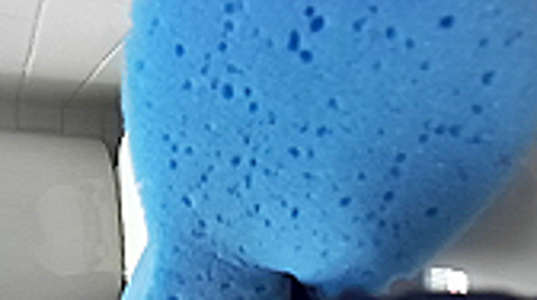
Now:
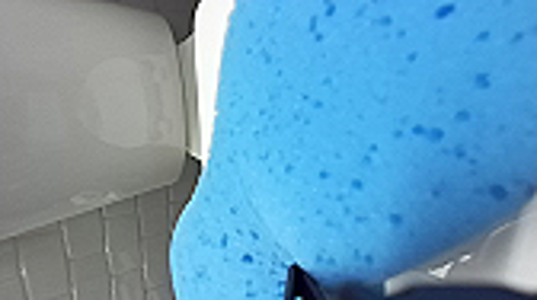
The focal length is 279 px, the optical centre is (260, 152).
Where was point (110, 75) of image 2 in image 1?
[38, 206]
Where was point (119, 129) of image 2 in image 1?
[44, 263]
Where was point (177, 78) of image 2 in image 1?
[114, 200]
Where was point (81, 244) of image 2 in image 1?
out of view
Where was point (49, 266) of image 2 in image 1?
out of view
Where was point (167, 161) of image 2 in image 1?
[102, 290]
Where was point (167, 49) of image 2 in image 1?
[104, 173]
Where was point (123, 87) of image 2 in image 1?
[52, 218]
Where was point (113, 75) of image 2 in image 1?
[42, 206]
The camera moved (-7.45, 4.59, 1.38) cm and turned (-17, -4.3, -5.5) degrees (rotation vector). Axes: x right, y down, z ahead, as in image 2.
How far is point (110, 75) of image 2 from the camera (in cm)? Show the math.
Match in image 1: (38, 206)
Lens distortion: small
Without the rotation = (38, 206) rotated by (17, 4.3, 5.5) degrees = (71, 103)
Shift in x = 71 - 110 = -39 px
Pixels from centre = 71 - 260 = -189 px
Depth = (focal length * move right - pixels from centre * move ahead) / shift = (279 * (-7.45) - (-189) * 1.38) / (-39) = (-2078.55 - (-260.82)) / (-39) = -1817.73 / (-39) = 46.6 cm
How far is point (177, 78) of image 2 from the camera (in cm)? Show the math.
Match in image 1: (114, 200)
Lens distortion: small
Without the rotation = (114, 200) rotated by (17, 4.3, 5.5) degrees = (140, 104)
Shift in x = 140 - 177 = -37 px
Pixels from centre = 140 - 260 = -120 px
Depth = (focal length * move right - pixels from centre * move ahead) / shift = (279 * (-7.45) - (-120) * 1.38) / (-37) = (-2078.55 - (-165.6)) / (-37) = -1912.95 / (-37) = 51.7 cm
